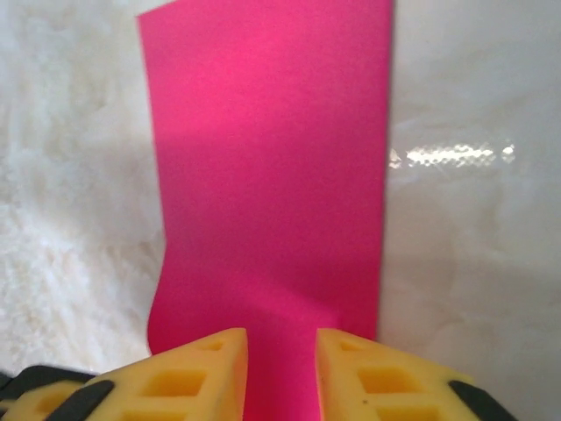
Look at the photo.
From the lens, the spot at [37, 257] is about 10.0 inches away.
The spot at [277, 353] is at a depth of 4.7 inches.
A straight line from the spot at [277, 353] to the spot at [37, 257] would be 8.9 inches long.
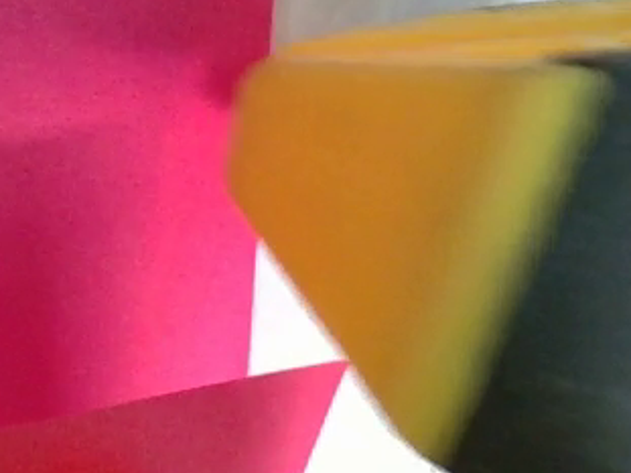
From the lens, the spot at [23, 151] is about 3.7 inches away.
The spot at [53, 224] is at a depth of 4.0 inches.
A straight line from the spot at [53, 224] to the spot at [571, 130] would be 2.8 inches long.
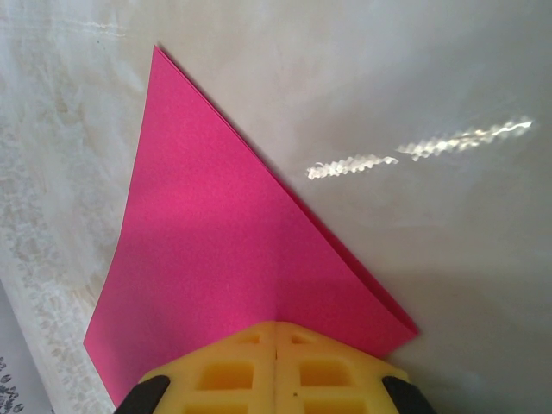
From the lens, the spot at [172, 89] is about 3.7 inches away.
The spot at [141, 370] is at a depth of 6.8 inches.
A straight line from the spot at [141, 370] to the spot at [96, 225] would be 3.1 inches long.
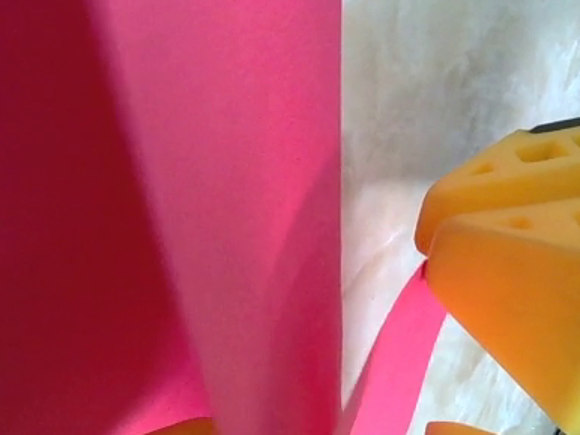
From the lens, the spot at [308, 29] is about 4.3 inches away.
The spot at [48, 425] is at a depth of 3.3 inches.
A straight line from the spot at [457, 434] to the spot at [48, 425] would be 2.3 inches long.
